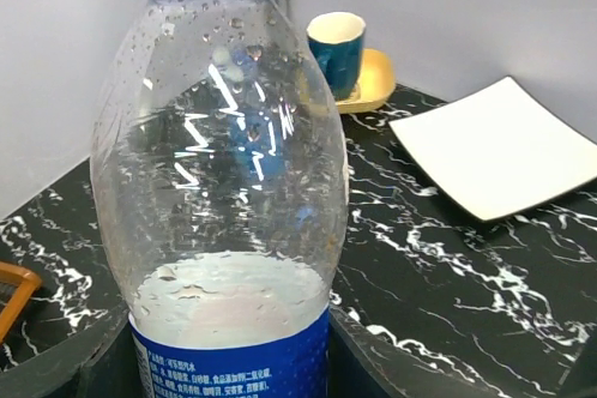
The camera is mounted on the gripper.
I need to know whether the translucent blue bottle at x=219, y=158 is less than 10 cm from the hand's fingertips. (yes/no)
yes
